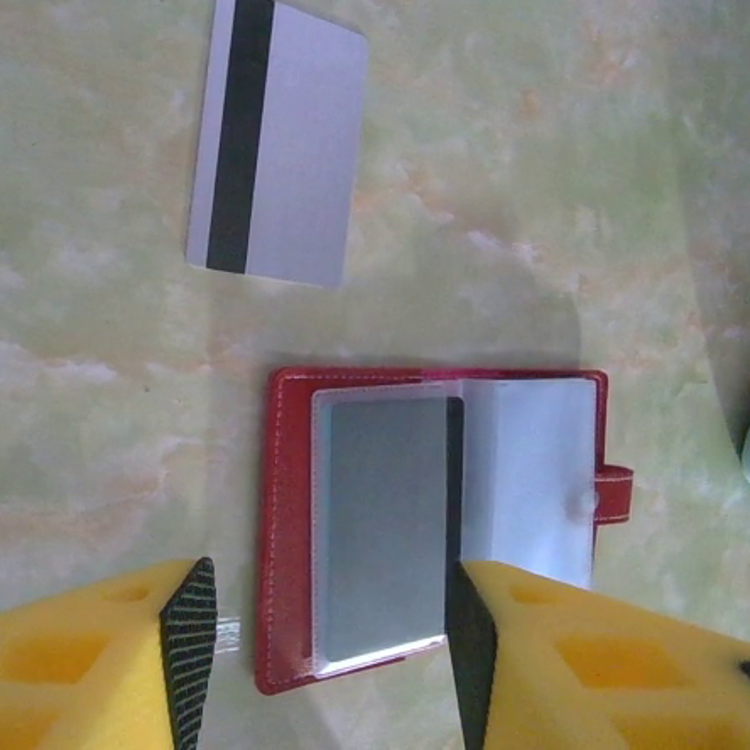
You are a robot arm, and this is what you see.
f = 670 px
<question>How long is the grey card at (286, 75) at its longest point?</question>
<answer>0.085 metres.</answer>
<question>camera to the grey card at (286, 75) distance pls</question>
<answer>0.209 metres.</answer>
